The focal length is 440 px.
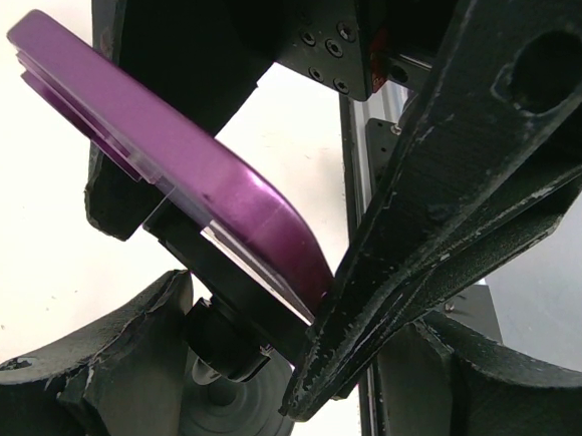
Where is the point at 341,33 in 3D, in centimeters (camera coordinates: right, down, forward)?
(1.3, -4.7, 11.2)

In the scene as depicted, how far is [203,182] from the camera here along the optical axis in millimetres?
67

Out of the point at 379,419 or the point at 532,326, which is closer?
the point at 379,419

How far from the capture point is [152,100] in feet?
0.228

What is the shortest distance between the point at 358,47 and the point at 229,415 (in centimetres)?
26.0

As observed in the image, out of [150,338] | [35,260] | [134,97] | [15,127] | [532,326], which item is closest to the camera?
[134,97]

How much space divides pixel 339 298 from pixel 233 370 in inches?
2.35

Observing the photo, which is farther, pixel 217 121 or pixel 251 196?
pixel 217 121

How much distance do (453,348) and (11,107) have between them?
43.4 centimetres

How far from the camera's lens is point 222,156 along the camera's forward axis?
0.224ft

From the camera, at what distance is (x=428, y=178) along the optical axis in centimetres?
6.2

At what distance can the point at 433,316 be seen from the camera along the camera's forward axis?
0.101m

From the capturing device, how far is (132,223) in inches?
5.00

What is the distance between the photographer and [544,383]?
0.185 feet

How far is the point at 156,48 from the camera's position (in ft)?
0.346

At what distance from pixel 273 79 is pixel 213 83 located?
0.409 metres

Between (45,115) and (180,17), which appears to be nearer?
(180,17)

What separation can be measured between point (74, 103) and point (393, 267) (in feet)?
0.201

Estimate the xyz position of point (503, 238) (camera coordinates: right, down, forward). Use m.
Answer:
(0.043, 0.004, 0.089)

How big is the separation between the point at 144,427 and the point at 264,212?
0.199 feet

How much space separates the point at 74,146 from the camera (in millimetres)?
385

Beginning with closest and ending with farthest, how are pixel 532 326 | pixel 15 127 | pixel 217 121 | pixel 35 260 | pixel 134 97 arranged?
pixel 134 97
pixel 217 121
pixel 35 260
pixel 15 127
pixel 532 326

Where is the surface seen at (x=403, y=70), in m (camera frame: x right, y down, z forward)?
(0.031, -0.040, 0.121)
